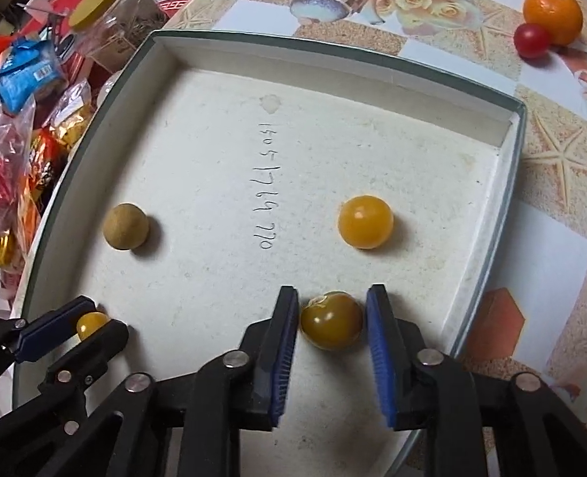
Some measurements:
Input: Estimate the camera's range to pixel (560, 177). Round it. Tell me briefly.
Output: About 4 inches.
Input: Okay, pixel (386, 164) versus pixel (446, 374): which one's closer to the camera? Tell me briefly.
Output: Pixel (446, 374), I think.
Input: Would you say pixel (384, 137) sits under 9.2 inches away from the camera?
Output: yes
Input: Based on this photo, what's the distance between pixel (560, 177) and pixel (64, 336)? Round it. Tell me briefly.
Output: ~11 inches
Input: Can you tell if pixel (64, 336) is more than 2.4 inches away from the camera?
Output: yes
